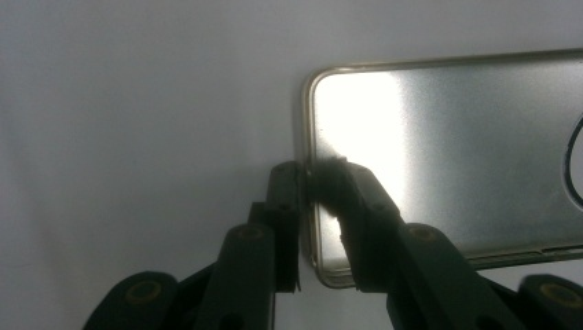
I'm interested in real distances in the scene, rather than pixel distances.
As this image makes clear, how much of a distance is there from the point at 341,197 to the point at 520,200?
8.7 cm

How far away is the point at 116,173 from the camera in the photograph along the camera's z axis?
10.4 centimetres

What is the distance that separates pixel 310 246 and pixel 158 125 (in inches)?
2.78

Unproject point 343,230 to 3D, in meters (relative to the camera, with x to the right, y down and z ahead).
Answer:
(0.015, 0.019, 0.088)

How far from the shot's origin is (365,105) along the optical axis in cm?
10.6

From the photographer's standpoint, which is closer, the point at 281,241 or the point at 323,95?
the point at 281,241

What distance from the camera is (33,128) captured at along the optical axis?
0.098 metres

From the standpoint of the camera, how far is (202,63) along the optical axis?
0.097m

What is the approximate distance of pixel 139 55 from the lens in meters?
0.095

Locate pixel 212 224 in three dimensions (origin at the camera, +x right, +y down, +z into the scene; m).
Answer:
(-0.029, 0.023, 0.112)

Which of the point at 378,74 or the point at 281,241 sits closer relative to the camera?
the point at 281,241

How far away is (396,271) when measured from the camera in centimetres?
6.5

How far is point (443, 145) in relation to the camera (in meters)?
0.113

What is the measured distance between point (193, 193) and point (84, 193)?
1.47 inches

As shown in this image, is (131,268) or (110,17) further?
(131,268)

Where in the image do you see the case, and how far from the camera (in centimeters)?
(446, 150), 11.4 centimeters

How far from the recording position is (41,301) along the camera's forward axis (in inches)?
4.48

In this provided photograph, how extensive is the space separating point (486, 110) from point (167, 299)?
120 millimetres
